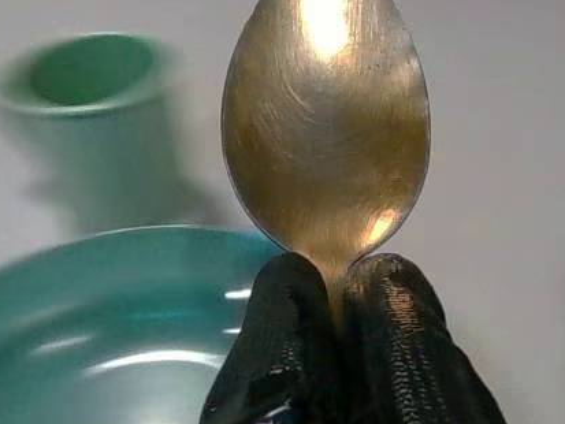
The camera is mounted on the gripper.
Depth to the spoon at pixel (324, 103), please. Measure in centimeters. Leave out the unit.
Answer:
11.5
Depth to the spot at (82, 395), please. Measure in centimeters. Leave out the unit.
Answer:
20.0
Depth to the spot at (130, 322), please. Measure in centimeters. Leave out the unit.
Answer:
21.0
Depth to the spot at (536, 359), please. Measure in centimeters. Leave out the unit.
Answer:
21.4
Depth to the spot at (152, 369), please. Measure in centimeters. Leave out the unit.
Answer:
20.4
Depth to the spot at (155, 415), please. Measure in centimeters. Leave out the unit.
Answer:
19.3
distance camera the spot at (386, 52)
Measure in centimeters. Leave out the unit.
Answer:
11.6
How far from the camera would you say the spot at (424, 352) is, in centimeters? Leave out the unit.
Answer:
6.7
